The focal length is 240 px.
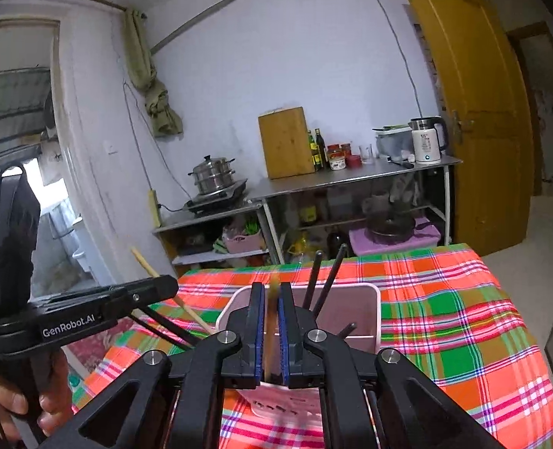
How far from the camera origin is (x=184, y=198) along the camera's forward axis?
1.723 m

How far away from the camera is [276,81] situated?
54.33 inches

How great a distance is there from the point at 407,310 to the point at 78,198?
1535 mm

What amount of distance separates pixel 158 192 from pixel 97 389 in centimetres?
136.9

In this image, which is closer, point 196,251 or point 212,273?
point 212,273

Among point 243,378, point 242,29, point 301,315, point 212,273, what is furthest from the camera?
point 242,29

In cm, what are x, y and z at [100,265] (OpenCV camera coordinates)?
(-135.9, 31.1, 145.1)

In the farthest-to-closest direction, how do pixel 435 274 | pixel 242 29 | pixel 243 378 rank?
1. pixel 242 29
2. pixel 435 274
3. pixel 243 378

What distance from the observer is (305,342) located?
0.074 m

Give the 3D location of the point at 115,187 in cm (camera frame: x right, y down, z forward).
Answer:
(-91.0, -21.6, 111.5)

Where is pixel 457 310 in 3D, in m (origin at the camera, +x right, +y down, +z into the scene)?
(0.274, 0.127, 0.263)

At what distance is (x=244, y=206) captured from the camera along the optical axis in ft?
4.059

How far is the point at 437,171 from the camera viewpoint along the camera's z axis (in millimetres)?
1214

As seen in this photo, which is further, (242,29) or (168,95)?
(168,95)

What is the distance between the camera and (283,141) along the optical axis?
1.487 m

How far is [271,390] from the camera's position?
0.169 m

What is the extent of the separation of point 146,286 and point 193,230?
1.461 meters

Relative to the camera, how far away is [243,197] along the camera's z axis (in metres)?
1.390

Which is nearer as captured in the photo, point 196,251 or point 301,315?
point 301,315

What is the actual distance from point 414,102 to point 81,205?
7.195 feet

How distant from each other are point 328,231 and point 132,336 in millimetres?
1408

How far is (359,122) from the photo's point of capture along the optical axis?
1.390m

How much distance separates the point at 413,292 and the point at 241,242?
1067 mm
